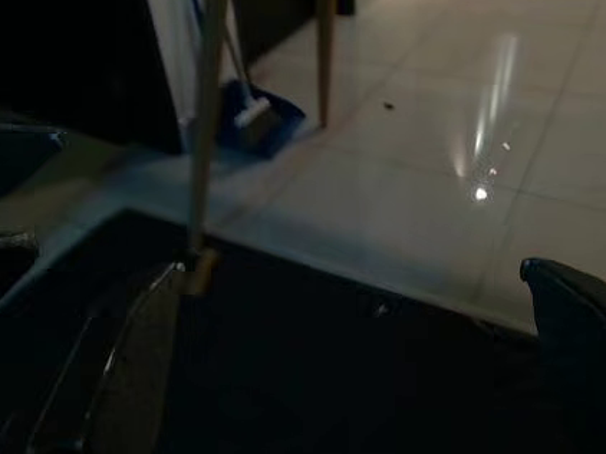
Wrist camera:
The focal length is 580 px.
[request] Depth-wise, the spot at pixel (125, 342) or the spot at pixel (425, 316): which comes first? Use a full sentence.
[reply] In the comparison between the spot at pixel (125, 342) and the spot at pixel (425, 316), the closer to the camera is the spot at pixel (125, 342).
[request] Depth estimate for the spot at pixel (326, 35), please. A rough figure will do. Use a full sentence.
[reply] In camera coordinates, the spot at pixel (326, 35) has a depth of 1478 mm.
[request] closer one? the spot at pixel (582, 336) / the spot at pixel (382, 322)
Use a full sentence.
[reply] The spot at pixel (582, 336) and the spot at pixel (382, 322) differ in depth, and the closer of them is the spot at pixel (582, 336).
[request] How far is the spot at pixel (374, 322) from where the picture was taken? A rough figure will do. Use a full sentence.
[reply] Relative to the camera, the spot at pixel (374, 322) sits at a depth of 1111 mm.
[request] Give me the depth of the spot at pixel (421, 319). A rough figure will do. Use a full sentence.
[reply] The spot at pixel (421, 319) sits 1100 mm from the camera.
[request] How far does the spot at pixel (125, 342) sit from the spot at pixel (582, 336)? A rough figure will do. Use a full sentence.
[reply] The Euclidean distance from the spot at pixel (582, 336) to the spot at pixel (125, 342) measures 68 mm.
